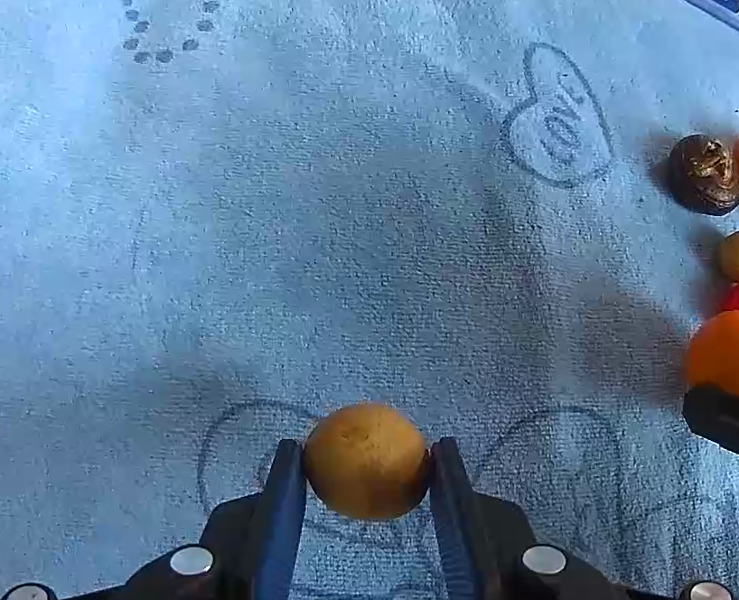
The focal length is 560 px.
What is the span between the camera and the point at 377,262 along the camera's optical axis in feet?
0.651

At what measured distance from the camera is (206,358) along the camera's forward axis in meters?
0.181

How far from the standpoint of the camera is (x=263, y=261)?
0.194 m

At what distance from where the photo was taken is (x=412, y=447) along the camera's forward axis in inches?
4.41

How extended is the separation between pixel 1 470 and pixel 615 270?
0.237 meters

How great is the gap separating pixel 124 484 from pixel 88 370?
0.131 feet

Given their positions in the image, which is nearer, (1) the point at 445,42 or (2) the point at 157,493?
(2) the point at 157,493

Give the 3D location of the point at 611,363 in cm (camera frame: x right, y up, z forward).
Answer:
(9.2, -2.4, 19.6)

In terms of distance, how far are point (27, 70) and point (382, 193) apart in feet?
0.507

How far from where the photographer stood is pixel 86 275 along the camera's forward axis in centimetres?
17.7

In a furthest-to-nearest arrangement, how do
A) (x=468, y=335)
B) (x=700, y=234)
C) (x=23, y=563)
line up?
(x=700, y=234) → (x=468, y=335) → (x=23, y=563)

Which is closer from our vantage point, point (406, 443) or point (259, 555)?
point (259, 555)

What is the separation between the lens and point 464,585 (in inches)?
3.08

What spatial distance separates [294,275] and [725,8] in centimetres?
31.7

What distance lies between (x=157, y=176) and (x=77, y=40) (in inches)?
3.12

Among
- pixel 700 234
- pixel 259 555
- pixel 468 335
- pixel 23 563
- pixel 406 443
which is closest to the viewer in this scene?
pixel 259 555

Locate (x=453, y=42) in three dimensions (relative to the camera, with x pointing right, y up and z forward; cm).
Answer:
(3.9, 12.0, 23.8)

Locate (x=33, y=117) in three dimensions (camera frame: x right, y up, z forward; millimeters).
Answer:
(-130, 72, 179)

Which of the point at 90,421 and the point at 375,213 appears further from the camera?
the point at 375,213

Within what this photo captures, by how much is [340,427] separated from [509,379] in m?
0.094

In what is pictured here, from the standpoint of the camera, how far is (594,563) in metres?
0.169

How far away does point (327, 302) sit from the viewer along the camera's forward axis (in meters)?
0.192

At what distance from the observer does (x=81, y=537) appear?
5.86 inches
